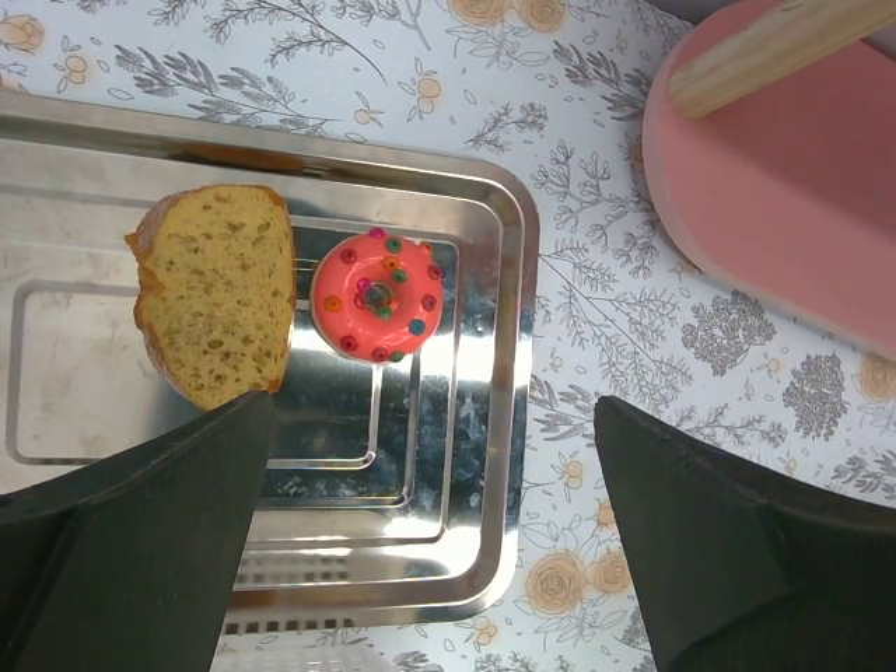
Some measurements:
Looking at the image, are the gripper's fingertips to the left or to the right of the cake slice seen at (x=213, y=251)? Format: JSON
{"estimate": "right"}
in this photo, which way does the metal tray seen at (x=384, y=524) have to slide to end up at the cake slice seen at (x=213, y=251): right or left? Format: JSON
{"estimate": "left"}
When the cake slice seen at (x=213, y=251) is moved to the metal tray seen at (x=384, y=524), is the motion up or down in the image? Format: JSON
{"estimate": "down"}
